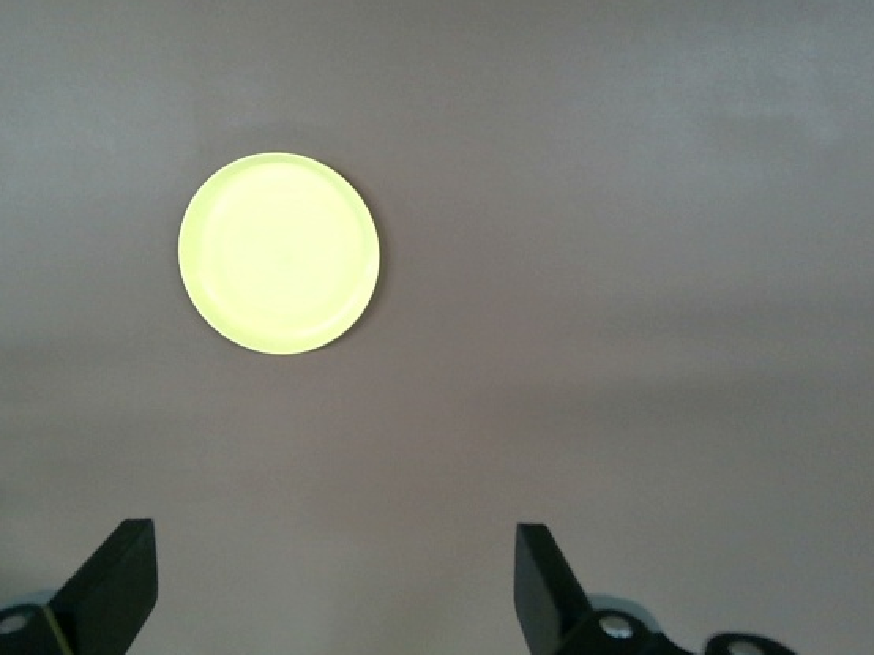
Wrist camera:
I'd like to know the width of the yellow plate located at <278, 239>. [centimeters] That'd be about 18.6 centimeters.
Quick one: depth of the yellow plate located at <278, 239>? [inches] About 22.5 inches from the camera.
